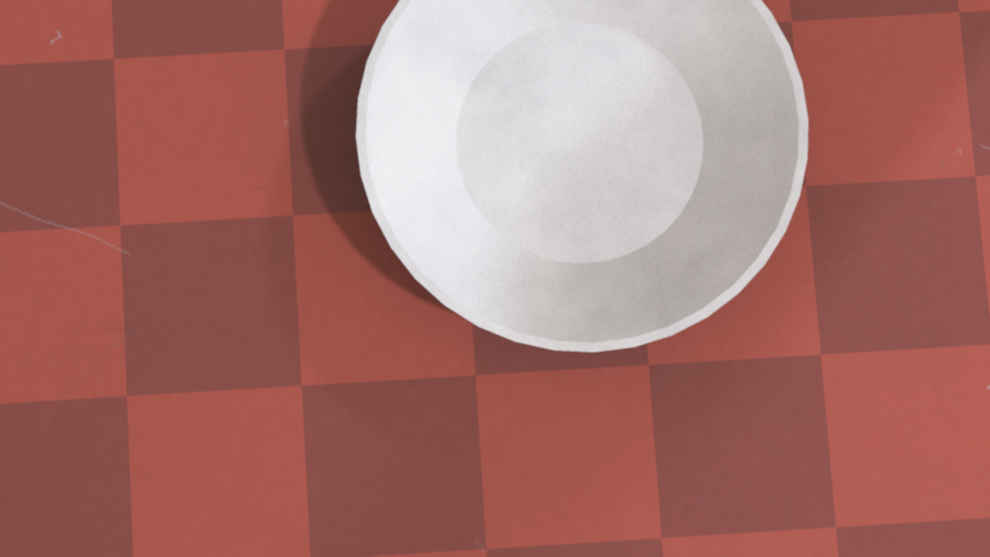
Operator: What depth would a depth sensor at the camera report for the surface at (510, 202)? Give it in cm. Just the number.
Robot: 85.6
Operator: Quick one: depth of the surface at (707, 148)? Give it in cm. Just the number.
Robot: 86.0
Operator: So how far away from us is the plate at (582, 159) in this picture? Give it in cm. Just the number.
Robot: 85.9
